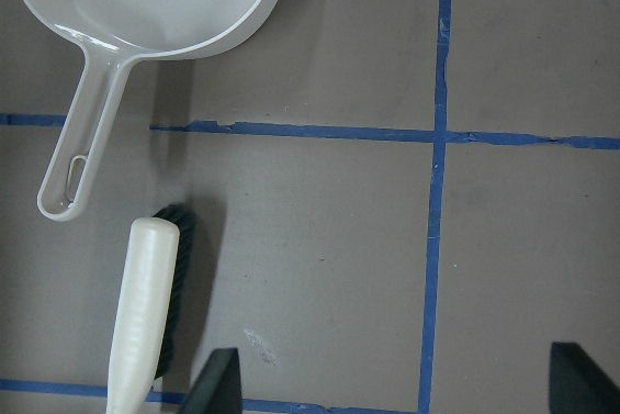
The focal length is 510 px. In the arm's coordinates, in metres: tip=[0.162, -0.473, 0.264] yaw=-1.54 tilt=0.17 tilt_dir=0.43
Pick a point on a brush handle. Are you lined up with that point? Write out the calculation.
Brush handle: pixel (151, 250)
Spot straight below the gripper: (390, 255)
Error right in the picture ≈ -0.182 m
Error up in the picture ≈ 0.013 m
Picture right, in the arm's axes = (cos(yaw), sin(yaw)) = (cos(-1.54), sin(-1.54)) = (0.031, -1.000)
Picture up, in the arm's axes = (-sin(yaw), cos(yaw)) = (1.000, 0.031)
Move = error right * picture right + error up * picture up = -0.182 * (0.031, -1.000) + 0.013 * (1.000, 0.031) = (0.007, 0.182) m
New position = tip + move = (0.162, -0.473) + (0.007, 0.182) = (0.169, -0.291) m
Length of the move = sqrt(0.007^2 + 0.182^2) = 0.182 m
Lined up (within 0.02 m)? 0.182 >= 0.02, so no
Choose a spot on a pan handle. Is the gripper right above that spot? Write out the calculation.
Pan handle: pixel (62, 200)
Spot straight below the gripper: (390, 255)
Error right in the picture ≈ -0.232 m
Error up in the picture ≈ 0.053 m
Picture right, in the arm's axes = (cos(yaw), sin(yaw)) = (cos(-1.54), sin(-1.54)) = (0.031, -1.000)
Picture up, in the arm's axes = (-sin(yaw), cos(yaw)) = (1.000, 0.031)
Move = error right * picture right + error up * picture up = -0.232 * (0.031, -1.000) + 0.053 * (1.000, 0.031) = (0.046, 0.234) m
New position = tip + move = (0.162, -0.473) + (0.046, 0.234) = (0.208, -0.239) m
Length of the move = sqrt(0.046^2 + 0.234^2) = 0.238 m
Lined up (within 0.02 m)? 0.238 >= 0.02, so no
